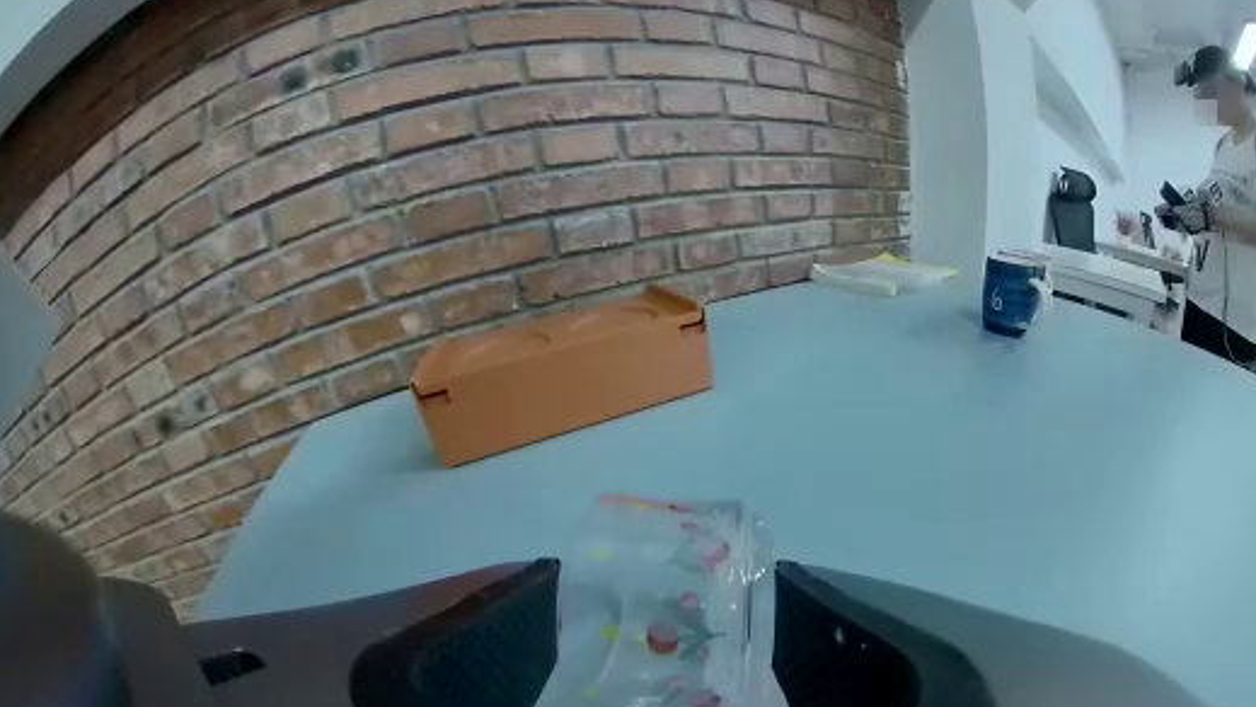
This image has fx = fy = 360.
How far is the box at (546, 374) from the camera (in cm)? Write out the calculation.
Actual size ≈ 23.7 cm
Edges: (419, 412), (705, 327)
Size in pixels = sqrt((705 - 419)^2 + (412 - 327)^2) = 298 px
Distance = focal length * actual size / size in pixels = 360 * 23.7 / 298 = 28.6 cm
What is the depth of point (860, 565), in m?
0.159
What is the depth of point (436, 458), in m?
0.294
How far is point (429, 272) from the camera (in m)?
0.419
